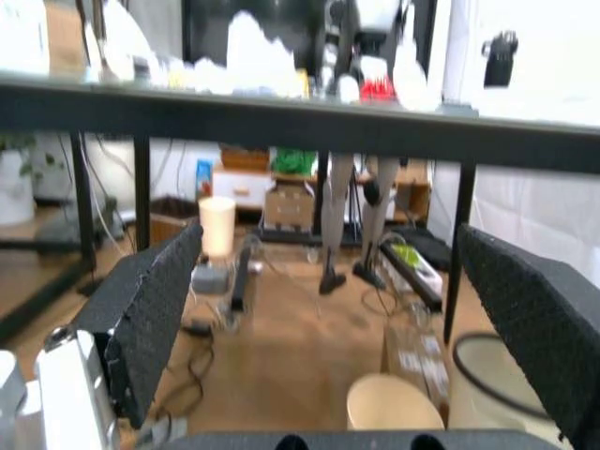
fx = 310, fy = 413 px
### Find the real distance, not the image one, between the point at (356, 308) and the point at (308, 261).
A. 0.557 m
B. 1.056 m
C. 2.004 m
A. 0.557 m

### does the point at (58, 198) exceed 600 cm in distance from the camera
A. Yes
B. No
B. No

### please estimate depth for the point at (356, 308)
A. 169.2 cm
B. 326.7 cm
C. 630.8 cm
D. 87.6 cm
A. 169.2 cm

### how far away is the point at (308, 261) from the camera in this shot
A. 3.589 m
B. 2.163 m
B. 2.163 m

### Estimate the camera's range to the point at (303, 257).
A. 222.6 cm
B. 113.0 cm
A. 222.6 cm

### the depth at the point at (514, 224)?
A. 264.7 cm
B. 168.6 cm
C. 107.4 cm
B. 168.6 cm

